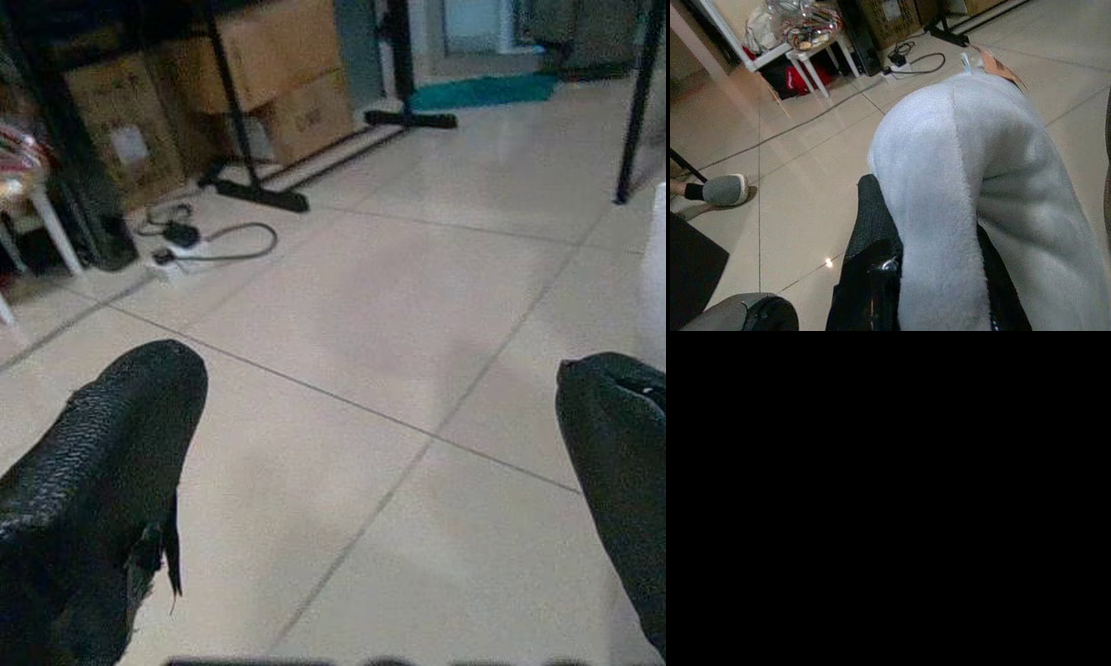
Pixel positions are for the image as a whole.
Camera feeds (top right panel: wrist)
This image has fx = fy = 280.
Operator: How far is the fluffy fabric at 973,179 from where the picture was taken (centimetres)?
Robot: I'd say 5.9 centimetres.
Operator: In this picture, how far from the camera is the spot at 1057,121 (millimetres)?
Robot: I'd estimate 718 millimetres.
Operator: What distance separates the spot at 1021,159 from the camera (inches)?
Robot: The depth is 3.8 inches.
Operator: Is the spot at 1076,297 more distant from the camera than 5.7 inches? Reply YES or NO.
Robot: NO
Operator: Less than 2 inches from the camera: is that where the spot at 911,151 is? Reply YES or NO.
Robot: NO
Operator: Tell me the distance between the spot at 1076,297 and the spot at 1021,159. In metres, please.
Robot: approx 0.050 metres
